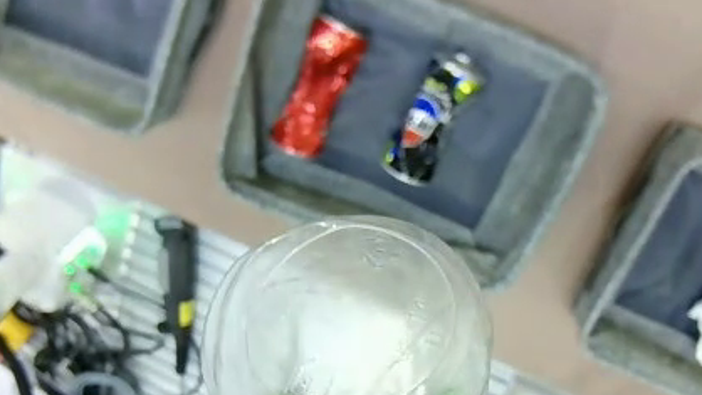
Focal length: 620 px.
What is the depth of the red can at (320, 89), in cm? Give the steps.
Physical span ≈ 4.0 cm
Opposite edges: (297, 79), (339, 98)
Apparent span = √((339 − 297)² + (98 − 79)²) = 46 px
Depth = focal length × physical span / apparent span = 620 × 4.0 / 46 = 53.9 cm
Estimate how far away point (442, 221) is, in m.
0.59
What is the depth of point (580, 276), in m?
0.58
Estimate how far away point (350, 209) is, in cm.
59.4
